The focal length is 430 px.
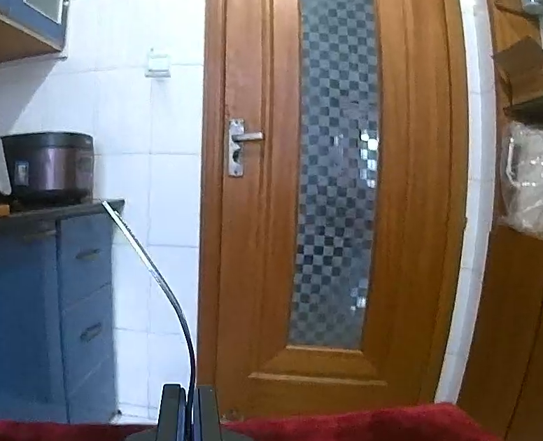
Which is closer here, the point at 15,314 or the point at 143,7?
the point at 15,314

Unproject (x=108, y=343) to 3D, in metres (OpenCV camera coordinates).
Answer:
(-0.541, 0.406, 1.324)

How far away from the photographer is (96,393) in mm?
1204

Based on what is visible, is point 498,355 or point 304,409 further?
point 304,409

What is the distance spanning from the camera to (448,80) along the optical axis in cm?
131.7

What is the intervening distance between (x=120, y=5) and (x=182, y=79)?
0.369 meters

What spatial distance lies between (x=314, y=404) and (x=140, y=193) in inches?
36.45

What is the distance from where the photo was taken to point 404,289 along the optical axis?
1.369m

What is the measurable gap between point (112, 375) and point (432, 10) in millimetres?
1700

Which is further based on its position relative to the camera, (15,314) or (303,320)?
(303,320)

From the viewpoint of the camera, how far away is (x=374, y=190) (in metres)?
1.360

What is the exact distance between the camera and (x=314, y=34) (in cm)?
132.0

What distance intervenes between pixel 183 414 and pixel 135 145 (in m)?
1.337

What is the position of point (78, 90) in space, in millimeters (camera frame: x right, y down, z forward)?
(-629, -461, 1314)

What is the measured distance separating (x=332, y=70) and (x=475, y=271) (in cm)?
79.3

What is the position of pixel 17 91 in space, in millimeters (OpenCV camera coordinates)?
(-871, -497, 1304)

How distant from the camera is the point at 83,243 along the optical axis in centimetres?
111.3

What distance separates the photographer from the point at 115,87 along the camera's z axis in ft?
4.326

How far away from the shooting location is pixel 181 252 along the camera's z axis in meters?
1.371

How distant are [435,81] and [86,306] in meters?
1.305

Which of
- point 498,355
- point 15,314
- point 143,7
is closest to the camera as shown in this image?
point 15,314

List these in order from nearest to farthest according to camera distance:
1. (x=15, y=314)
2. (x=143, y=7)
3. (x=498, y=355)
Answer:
(x=15, y=314) → (x=498, y=355) → (x=143, y=7)

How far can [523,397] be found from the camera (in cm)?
89.4
